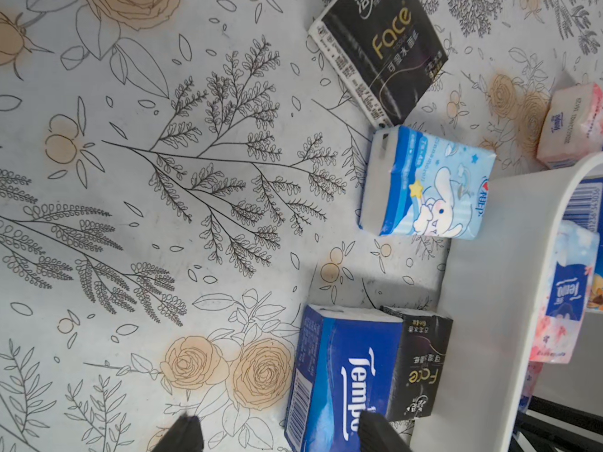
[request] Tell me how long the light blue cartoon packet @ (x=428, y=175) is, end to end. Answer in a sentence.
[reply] From one end to the other, the light blue cartoon packet @ (x=428, y=175) is roughly 7.2 centimetres.
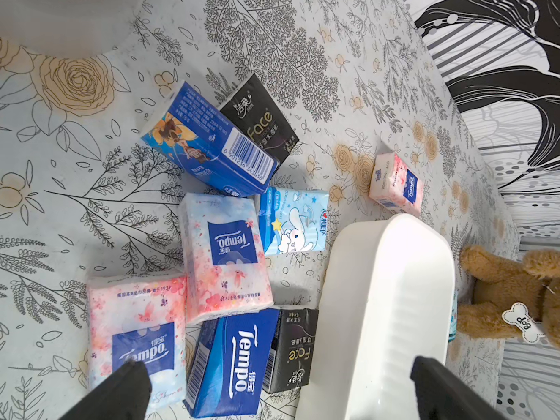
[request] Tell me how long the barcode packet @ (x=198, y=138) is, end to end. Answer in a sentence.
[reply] From one end to the other, the barcode packet @ (x=198, y=138) is roughly 7.2 centimetres.
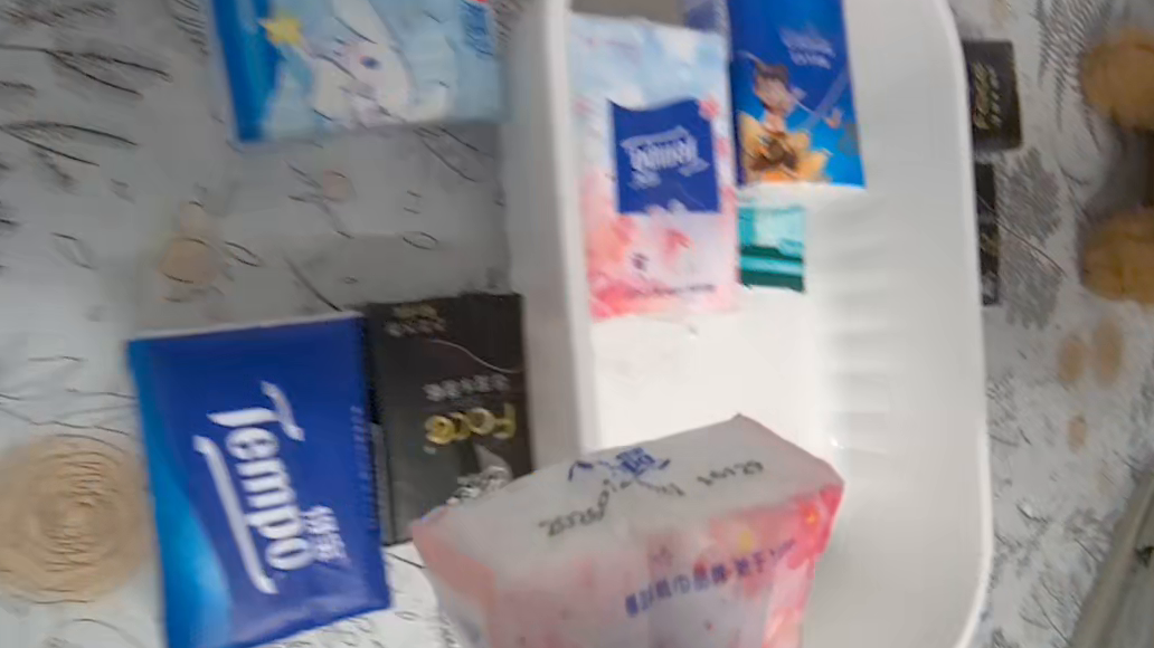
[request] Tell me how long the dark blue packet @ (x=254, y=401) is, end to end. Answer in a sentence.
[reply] From one end to the other, the dark blue packet @ (x=254, y=401) is roughly 7.0 centimetres.
